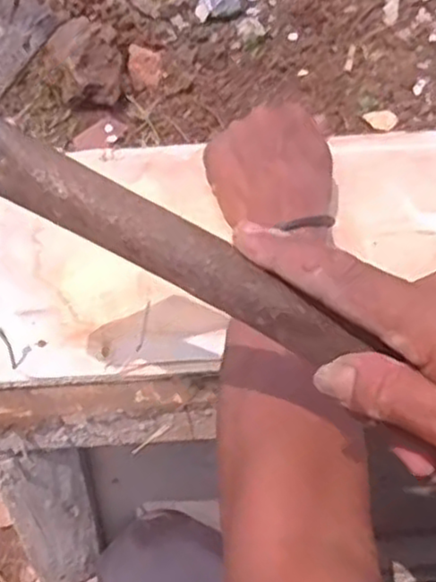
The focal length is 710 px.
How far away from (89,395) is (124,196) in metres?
0.185

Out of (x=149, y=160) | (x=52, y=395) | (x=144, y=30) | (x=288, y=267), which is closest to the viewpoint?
(x=288, y=267)

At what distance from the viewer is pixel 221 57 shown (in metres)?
0.991

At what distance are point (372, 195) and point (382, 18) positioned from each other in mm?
593

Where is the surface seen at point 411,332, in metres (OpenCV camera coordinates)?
(0.066, 0.015, 0.256)

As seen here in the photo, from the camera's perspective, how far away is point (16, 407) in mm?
416

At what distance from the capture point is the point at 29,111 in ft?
3.081

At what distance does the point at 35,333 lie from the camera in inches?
17.31

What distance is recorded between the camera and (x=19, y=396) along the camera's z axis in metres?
0.421

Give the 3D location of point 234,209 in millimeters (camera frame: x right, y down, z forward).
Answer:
(10, -52, 485)

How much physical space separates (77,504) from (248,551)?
0.257 meters

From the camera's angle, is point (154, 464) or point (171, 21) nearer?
point (154, 464)

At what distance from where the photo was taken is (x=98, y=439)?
440mm

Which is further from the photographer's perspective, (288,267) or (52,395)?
(52,395)

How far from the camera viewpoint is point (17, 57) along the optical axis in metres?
0.249

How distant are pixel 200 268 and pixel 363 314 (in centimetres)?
6.1

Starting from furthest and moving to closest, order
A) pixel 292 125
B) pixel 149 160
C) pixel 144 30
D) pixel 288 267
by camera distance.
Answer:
1. pixel 144 30
2. pixel 149 160
3. pixel 292 125
4. pixel 288 267

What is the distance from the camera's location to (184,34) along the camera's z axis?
39.03 inches

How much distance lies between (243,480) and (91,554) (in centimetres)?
34.0

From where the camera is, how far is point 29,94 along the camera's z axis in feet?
3.104

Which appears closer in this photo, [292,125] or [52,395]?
[52,395]

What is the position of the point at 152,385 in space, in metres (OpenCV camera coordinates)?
(-0.040, 0.058, 0.429)

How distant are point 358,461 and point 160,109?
68.6 cm
